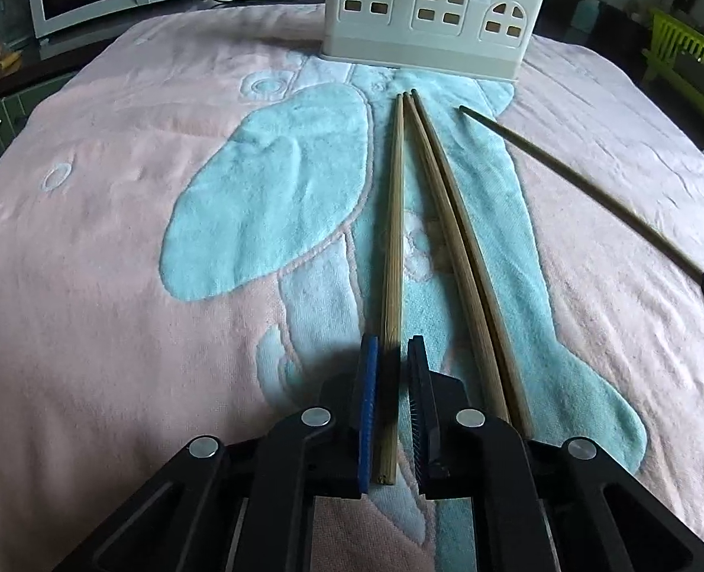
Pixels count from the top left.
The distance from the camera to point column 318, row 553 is 9.0cm.
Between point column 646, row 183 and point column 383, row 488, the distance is 28.7cm.
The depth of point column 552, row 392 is 12.3cm.
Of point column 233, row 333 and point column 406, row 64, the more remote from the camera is point column 406, row 64.
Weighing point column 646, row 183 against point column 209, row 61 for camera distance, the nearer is point column 646, row 183.
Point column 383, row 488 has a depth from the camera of 10.4cm.
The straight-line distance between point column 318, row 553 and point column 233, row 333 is 8.2cm.
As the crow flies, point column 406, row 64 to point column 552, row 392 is 28.2cm.
